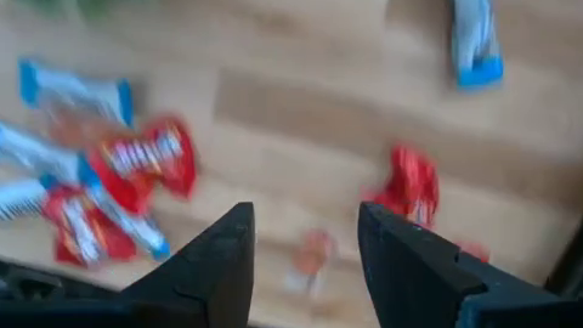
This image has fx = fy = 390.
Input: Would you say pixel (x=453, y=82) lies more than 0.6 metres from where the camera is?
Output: no
